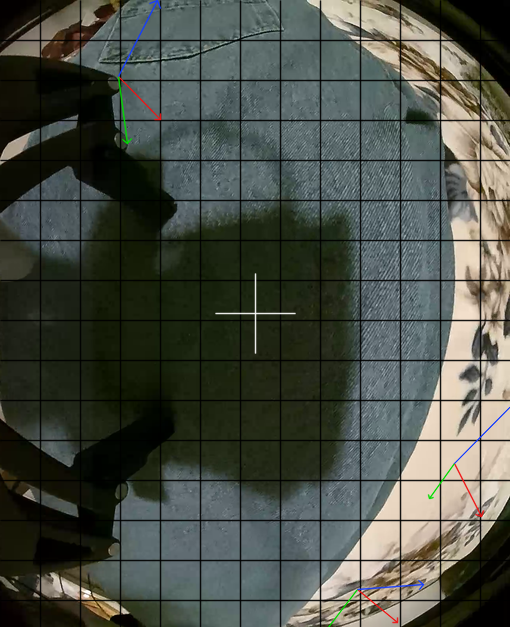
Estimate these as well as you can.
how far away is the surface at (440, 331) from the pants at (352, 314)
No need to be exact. 2 inches
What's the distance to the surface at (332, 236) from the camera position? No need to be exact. 3 inches
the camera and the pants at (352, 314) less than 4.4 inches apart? Yes
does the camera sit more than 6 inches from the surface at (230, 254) No
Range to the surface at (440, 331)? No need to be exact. 3 inches
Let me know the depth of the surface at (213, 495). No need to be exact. 3 inches
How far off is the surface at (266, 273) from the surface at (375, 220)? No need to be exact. 2 inches
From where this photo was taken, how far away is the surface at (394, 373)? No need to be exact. 3 inches
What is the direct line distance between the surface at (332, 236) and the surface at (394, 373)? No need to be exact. 2 inches
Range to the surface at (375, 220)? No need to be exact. 3 inches
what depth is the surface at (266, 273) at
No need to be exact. 3 inches
